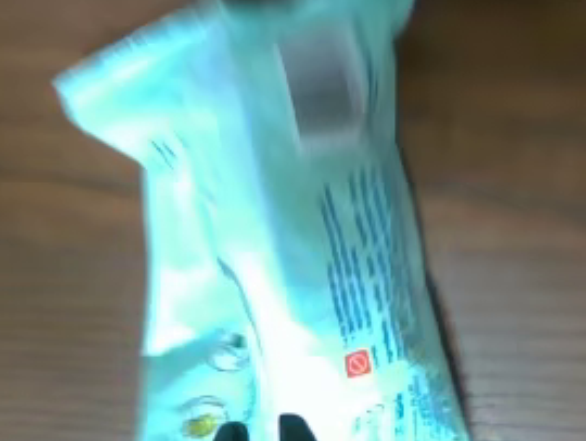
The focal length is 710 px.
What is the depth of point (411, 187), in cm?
16.7
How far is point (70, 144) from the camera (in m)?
0.184
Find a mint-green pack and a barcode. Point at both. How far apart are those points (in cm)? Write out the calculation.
Mint-green pack: pixel (239, 96), depth ≈ 15.8 cm
Barcode: pixel (322, 61), depth ≈ 15.7 cm
Gap in the image plane ≈ 2.0 cm
Depth gap = 15.8 − 15.7 = 0.1 cm
Total distance = √(gap in the image plane² + depth gap²) = √(2.0² + 0.1²) = 2.0 cm
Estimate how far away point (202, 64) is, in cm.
16.2
